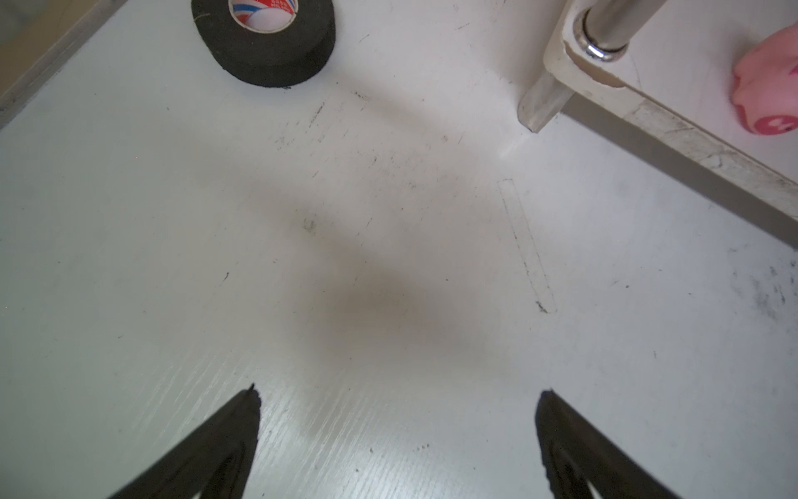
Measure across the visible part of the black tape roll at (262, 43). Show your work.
True size ~ 7.9 cm
Opposite edges: (205, 43), (334, 43)
Size in the image = 334 - 205 = 129 px
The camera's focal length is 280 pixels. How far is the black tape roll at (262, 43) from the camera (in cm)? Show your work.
Distance = focal length * true size / size in the image = 280 * 7.9 / 129 = 17.1 cm
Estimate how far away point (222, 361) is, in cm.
15.5
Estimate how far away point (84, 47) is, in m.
0.181
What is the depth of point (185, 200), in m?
0.169
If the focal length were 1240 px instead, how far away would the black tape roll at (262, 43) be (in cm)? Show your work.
Distance = focal length * true size / size in the image = 1240 * 7.9 / 129 = 75.9 cm
